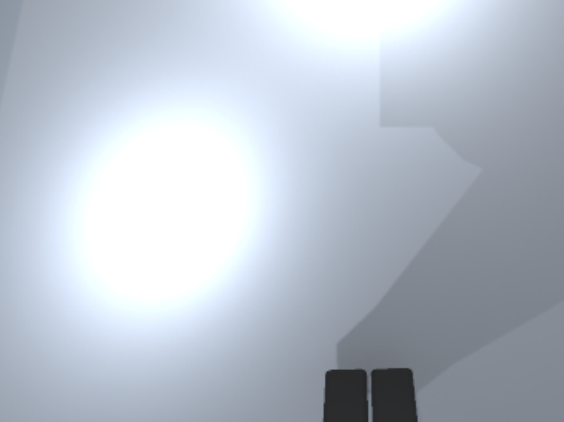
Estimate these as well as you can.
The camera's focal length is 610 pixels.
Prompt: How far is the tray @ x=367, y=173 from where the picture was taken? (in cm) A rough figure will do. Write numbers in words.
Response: ten centimetres

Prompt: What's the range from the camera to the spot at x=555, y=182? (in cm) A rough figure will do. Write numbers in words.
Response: ten centimetres

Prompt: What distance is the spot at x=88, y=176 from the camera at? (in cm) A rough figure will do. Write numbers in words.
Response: eleven centimetres

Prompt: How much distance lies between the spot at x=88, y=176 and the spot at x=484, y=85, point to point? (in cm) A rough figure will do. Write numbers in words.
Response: seven centimetres

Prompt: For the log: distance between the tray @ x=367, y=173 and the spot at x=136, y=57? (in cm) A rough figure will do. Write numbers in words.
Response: four centimetres

